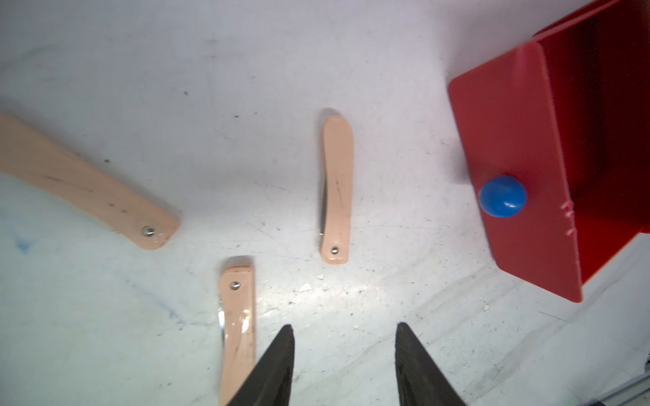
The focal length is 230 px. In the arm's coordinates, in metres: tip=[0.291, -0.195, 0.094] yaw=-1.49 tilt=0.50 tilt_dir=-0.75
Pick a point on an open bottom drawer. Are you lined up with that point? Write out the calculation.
Open bottom drawer: pixel (510, 140)
Spot straight below the gripper: (294, 261)
Offset right in the picture ≈ 0.148 m
Offset up in the picture ≈ 0.082 m
Picture right, in the arm's axes = (cos(yaw), sin(yaw)) = (cos(-1.49), sin(-1.49)) = (0.081, -0.997)
Picture up, in the arm's axes = (-sin(yaw), cos(yaw)) = (0.997, 0.081)
Move = offset right × picture right + offset up × picture up = 0.148 × (0.081, -0.997) + 0.082 × (0.997, 0.081) = (0.094, -0.141) m
New position = tip + move = (0.291, -0.195) + (0.094, -0.141) = (0.385, -0.336) m
Distance to move = √(0.094² + (-0.141)²) = 0.169 m
Lined up (within 0.02 m)? 0.169 ≥ 0.02, so no
